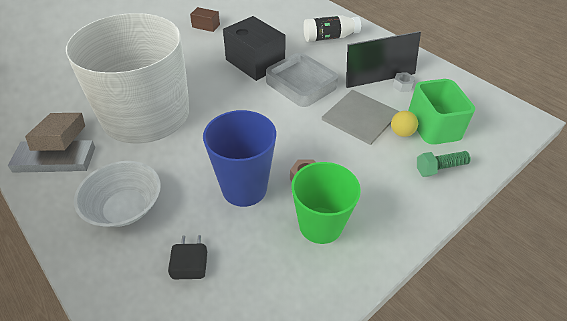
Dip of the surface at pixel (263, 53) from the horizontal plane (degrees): 90°
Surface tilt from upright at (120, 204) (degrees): 90°
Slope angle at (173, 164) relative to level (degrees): 0°
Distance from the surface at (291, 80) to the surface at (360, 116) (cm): 14cm
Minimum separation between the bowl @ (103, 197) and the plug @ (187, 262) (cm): 5cm
